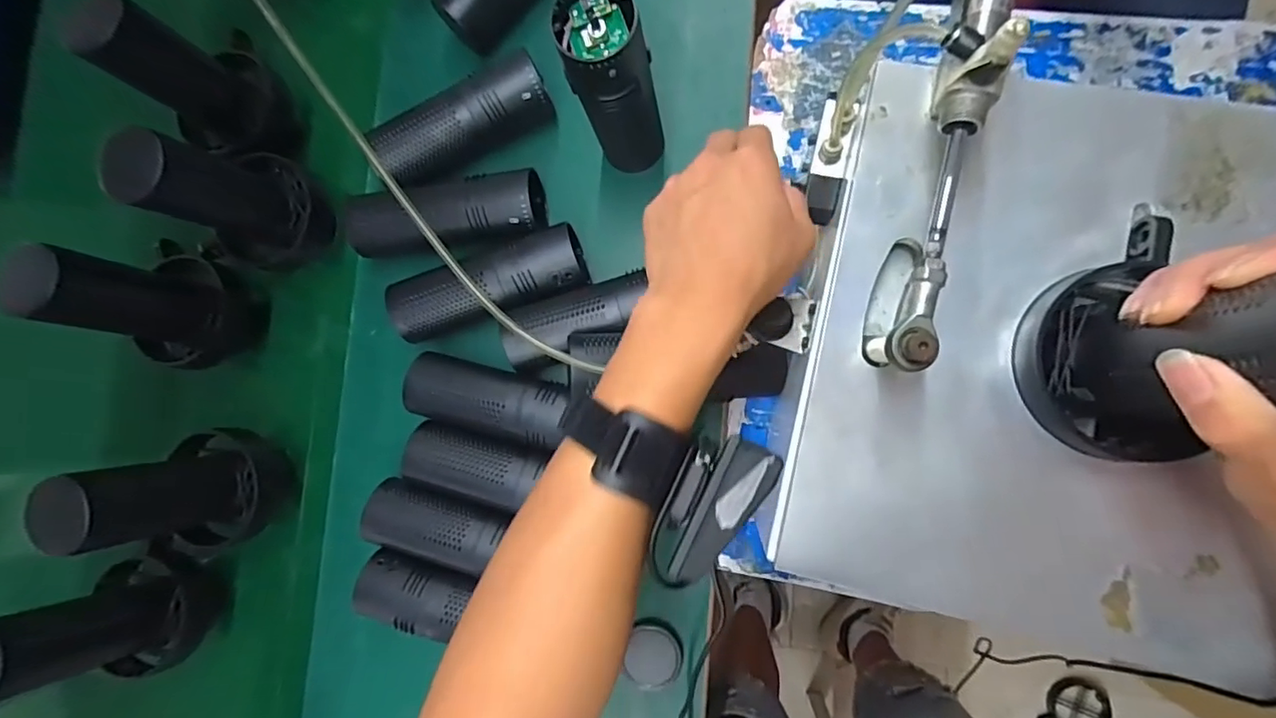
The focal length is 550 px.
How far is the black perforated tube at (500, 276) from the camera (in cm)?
47.1
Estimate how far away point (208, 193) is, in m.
0.407
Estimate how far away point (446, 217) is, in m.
0.455
